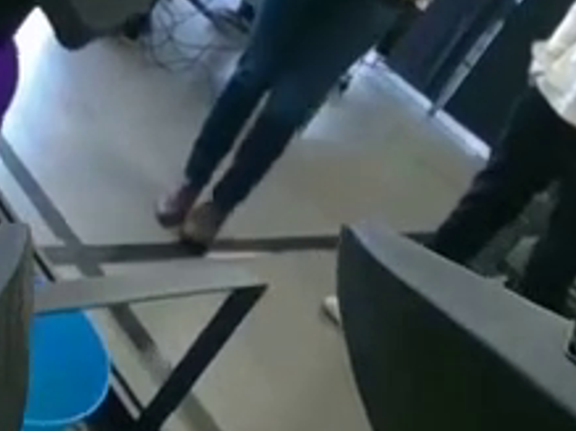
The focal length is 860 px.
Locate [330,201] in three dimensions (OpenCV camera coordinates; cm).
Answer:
(15.1, -6.4, 350.7)

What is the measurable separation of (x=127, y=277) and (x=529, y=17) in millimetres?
4901

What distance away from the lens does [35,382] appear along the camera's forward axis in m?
0.501

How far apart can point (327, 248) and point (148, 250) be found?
0.902m

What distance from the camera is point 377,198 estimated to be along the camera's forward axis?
382.0 centimetres

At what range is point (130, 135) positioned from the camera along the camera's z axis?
2.950m

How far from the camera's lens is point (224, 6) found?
4.096 m

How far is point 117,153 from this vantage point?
2.781 m

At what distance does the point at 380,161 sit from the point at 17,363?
164.15 inches

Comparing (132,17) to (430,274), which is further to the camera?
(132,17)

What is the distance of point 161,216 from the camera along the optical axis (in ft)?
8.544

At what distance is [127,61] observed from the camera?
3.496 m

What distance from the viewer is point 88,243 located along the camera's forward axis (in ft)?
7.361

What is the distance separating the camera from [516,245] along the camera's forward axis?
3.189 meters

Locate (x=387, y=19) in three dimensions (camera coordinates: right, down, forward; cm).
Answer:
(25.1, -51.0, 225.7)

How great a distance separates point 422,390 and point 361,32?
2240 millimetres

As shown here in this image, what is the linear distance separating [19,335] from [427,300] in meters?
0.044

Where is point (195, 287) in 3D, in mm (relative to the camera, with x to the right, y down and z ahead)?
(-46, 34, 418)

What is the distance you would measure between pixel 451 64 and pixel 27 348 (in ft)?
17.409
